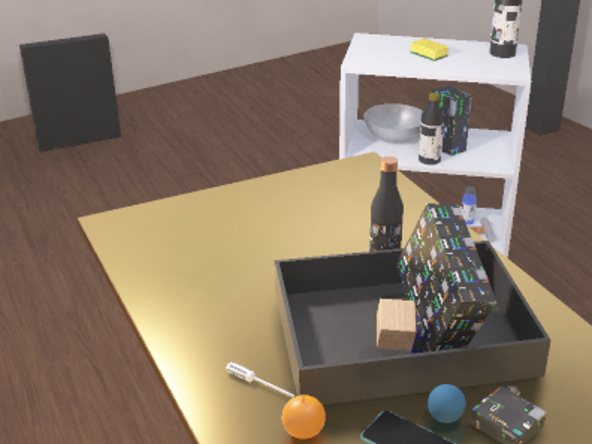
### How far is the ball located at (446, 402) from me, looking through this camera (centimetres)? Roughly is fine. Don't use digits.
one hundred twenty-six centimetres

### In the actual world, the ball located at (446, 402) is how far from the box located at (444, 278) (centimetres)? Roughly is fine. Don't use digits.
nineteen centimetres

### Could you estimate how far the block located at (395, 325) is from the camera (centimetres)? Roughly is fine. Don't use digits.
one hundred thirty-five centimetres

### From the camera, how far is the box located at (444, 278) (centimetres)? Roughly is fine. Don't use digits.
one hundred thirty-four centimetres

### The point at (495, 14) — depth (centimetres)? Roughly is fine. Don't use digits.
two hundred thirty-eight centimetres

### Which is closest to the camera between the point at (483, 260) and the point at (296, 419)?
the point at (296, 419)

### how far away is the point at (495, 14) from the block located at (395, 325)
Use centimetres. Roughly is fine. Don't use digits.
one hundred thirty-four centimetres

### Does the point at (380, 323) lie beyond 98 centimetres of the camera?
yep

